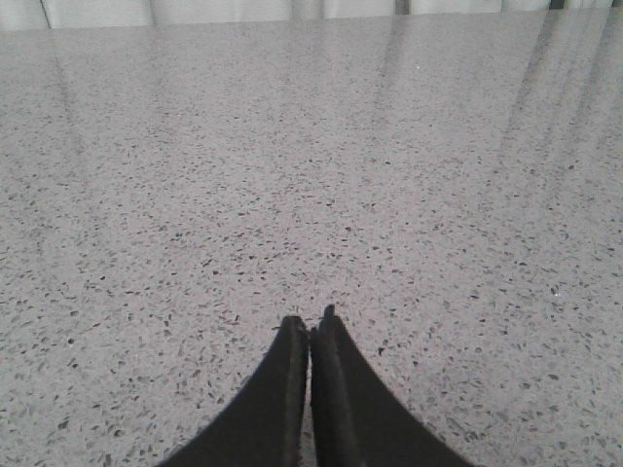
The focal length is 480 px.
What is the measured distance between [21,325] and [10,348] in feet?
0.035

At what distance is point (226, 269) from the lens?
200 mm

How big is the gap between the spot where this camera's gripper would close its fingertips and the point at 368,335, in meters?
0.061

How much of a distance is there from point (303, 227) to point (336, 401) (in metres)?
0.150

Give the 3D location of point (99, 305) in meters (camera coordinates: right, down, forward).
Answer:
(-0.080, 0.034, 0.182)

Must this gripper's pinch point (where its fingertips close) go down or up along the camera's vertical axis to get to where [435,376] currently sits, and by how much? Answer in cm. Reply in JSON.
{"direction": "down", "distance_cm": 2.0}

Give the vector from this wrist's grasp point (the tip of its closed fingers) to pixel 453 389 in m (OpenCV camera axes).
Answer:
(0.046, 0.023, 0.038)

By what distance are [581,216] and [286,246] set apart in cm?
14.8

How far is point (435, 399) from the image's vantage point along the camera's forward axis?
152mm

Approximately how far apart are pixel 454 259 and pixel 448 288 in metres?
0.020

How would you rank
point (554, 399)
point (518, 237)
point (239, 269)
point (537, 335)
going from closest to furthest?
1. point (554, 399)
2. point (537, 335)
3. point (239, 269)
4. point (518, 237)

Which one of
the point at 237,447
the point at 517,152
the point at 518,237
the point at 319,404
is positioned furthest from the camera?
the point at 517,152

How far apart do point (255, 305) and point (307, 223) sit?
0.057 meters

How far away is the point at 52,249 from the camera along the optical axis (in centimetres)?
20.9

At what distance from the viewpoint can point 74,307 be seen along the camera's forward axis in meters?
0.180

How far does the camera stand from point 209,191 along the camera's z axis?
25.0 cm

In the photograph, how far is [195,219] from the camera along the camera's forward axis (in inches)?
9.01

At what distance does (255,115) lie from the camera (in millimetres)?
336

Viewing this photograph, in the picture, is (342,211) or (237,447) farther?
(342,211)

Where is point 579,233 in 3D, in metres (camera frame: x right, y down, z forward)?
(0.126, 0.009, 0.228)

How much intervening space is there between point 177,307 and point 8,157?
0.170m

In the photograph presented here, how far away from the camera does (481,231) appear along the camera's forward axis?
0.226m

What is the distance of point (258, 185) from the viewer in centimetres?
25.6

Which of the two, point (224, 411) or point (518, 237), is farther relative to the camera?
point (518, 237)

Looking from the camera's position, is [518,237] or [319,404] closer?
[319,404]

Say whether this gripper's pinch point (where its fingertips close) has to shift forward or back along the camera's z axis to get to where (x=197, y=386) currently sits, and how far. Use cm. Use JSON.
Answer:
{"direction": "forward", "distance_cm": 3.7}

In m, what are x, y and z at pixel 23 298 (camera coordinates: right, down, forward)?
(-0.110, 0.032, 0.185)
